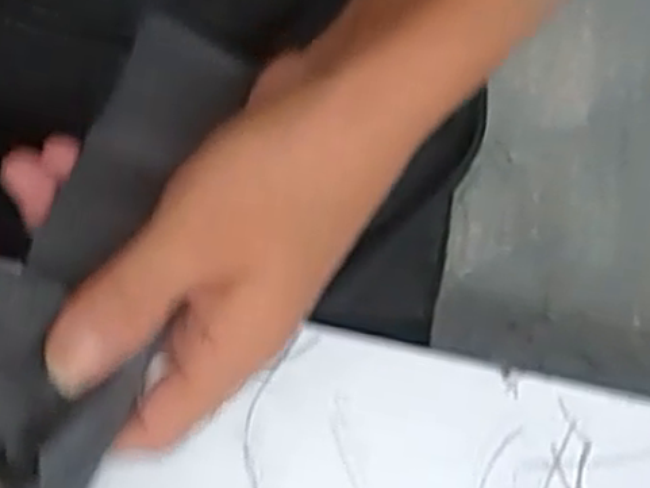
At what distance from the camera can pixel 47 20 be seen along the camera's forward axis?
13.65 inches

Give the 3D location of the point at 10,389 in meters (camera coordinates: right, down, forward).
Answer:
(-0.079, 0.037, 0.233)

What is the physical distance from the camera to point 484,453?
0.36 m

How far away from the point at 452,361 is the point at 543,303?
90.1cm

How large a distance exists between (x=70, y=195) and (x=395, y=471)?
0.523 ft

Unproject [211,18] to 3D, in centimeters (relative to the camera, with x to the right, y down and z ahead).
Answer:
(-4.0, -7.8, 33.4)

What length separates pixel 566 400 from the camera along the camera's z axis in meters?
0.37

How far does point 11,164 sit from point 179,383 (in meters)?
0.08

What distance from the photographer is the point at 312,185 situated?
0.24m

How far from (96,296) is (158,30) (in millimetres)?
87

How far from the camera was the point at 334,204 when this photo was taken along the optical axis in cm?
25.1

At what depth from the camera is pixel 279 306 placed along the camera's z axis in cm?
25.0

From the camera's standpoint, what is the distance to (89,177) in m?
0.27

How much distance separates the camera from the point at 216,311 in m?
0.25

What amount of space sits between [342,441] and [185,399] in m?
0.11

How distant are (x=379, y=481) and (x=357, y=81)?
0.16 metres

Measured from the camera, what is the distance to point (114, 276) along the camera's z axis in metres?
0.24

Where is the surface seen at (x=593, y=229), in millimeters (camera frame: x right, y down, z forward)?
(323, -18, 1286)
